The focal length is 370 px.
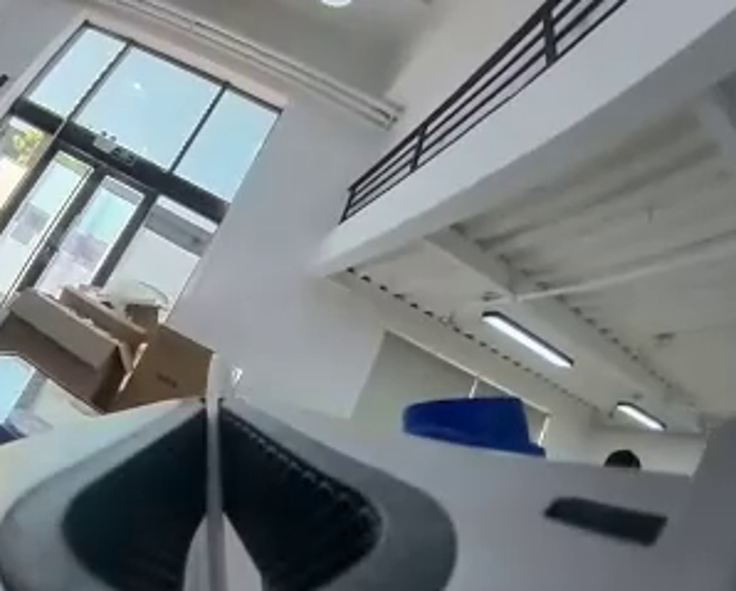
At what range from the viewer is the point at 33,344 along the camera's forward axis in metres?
1.820

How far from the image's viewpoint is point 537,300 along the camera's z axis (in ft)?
10.952

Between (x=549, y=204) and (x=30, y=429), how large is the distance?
8.740ft

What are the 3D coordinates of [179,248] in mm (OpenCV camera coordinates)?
(-2211, -522, 4043)

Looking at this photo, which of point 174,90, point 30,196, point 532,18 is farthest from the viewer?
point 174,90

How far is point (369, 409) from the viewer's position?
15.238ft

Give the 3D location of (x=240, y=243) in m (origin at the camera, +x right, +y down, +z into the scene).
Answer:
(-1.426, -0.580, 4.109)

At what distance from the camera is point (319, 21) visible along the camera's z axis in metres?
4.544

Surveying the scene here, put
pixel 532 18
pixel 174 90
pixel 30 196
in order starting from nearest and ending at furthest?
1. pixel 532 18
2. pixel 30 196
3. pixel 174 90

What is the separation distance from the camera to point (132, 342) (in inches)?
98.50

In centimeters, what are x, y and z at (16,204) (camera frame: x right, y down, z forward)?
(-414.7, -98.9, 303.6)

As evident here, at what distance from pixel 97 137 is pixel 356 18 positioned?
12.936 ft

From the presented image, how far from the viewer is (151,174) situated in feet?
12.814

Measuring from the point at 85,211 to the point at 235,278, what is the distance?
6.859 ft

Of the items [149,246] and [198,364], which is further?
[149,246]

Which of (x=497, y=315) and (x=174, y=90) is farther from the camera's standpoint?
(x=174, y=90)

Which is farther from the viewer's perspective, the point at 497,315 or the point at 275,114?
the point at 275,114

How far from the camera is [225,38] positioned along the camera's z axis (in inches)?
155.12

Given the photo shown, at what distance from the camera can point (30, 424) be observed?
0.664m

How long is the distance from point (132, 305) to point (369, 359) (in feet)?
9.251

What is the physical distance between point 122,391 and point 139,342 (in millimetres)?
417

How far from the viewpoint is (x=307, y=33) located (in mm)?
4460

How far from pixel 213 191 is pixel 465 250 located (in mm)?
3102
